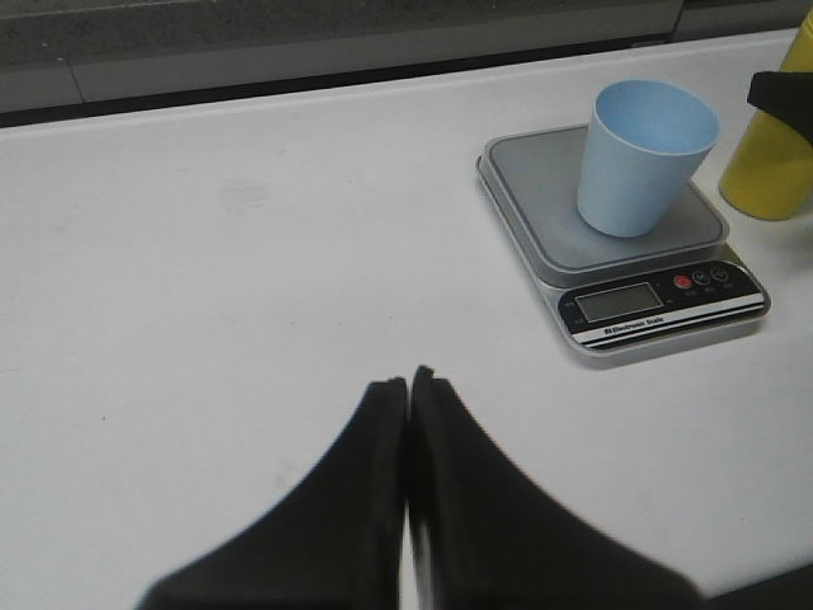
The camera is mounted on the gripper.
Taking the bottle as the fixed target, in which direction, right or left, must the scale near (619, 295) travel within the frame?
Right.
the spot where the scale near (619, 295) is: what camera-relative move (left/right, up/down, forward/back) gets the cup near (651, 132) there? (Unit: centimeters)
2.1 cm left; 10.9 cm down; 0.1 cm back.
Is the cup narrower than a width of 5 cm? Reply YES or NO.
NO.
